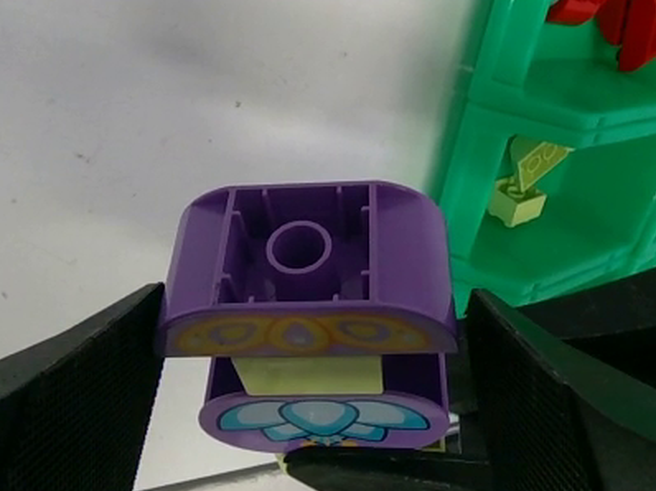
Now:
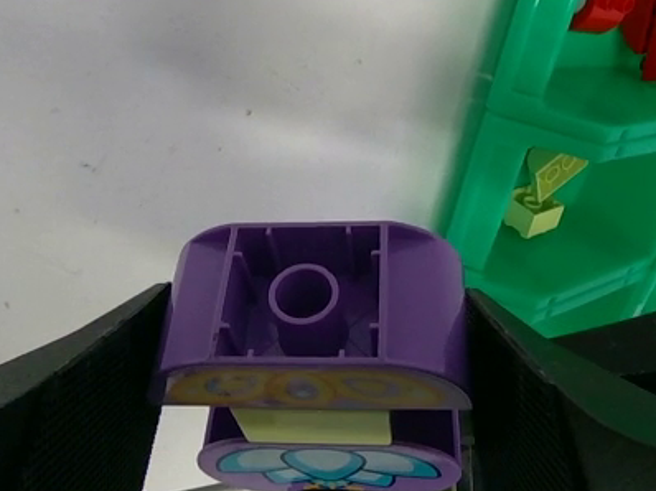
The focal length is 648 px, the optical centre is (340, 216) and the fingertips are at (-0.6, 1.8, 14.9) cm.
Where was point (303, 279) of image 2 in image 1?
[298, 236]
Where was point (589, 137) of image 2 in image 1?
[567, 124]
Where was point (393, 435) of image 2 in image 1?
[384, 384]
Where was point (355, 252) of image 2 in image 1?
[345, 212]
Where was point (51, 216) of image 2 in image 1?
[47, 206]
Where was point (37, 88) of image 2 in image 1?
[32, 80]
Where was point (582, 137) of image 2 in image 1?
[561, 124]
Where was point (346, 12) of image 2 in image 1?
[331, 6]
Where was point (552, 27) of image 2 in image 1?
[530, 19]
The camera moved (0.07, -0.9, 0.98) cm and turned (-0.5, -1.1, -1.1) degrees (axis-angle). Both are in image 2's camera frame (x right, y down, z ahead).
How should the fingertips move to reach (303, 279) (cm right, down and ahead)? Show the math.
In image 1: (298, 236)
Lens distortion: small
Corrected for the turn = (298, 236) rotated by (0.5, 1.1, 1.1) degrees = (310, 230)
Shift in y = 230 − 279 = -49 px
Pixels from centre = 230 − 216 = 14 px
Depth = (focal length × move down − pixels from centre × move ahead) ÷ shift = (648 × (-0.9) − 14 × 0.98) ÷ (-49) = (-583.2 − 13.72) ÷ (-49) = -596.92 ÷ (-49) = 12.2 cm
Right of the camera = (x − centre x) × depth ÷ focal length = (303 − 340) × 12.2 ÷ 648 = -0.7 cm
Down from the camera = (y − centre y) × depth ÷ focal length = (279 − 216) × 12.2 ÷ 648 = 1.2 cm
Offset = (right, down, depth) − fingertips = (-0.7, 1.2, 12.2) − (-0.6, 1.8, 14.9) = (-0.1, -0.6, -2.7) cm
Between the fingers? no
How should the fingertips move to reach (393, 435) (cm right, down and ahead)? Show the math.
In image 1: (384, 384)
Lens distortion: small
Corrected for the turn = (384, 384) rotated by (0.5, 1.1, 1.1) degrees = (393, 379)
Shift in y = 379 − 435 = -56 px
Pixels from centre = 379 − 216 = 163 px
Depth = (focal length × move down − pixels from centre × move ahead) ÷ shift = (648 × (-0.9) − 163 × 0.98) ÷ (-56) = (-583.2 − 159.74) ÷ (-56) = -742.94 ÷ (-56) = 13.3 cm
Right of the camera = (x − centre x) × depth ÷ focal length = (393 − 340) × 13.3 ÷ 648 = 1.1 cm
Down from the camera = (y − centre y) × depth ÷ focal length = (435 − 216) × 13.3 ÷ 648 = 4.5 cm
Offset = (right, down, depth) − fingertips = (1.1, 4.5, 13.3) − (-0.6, 1.8, 14.9) = (1.7, 2.7, -1.6) cm
Between the fingers? maybe
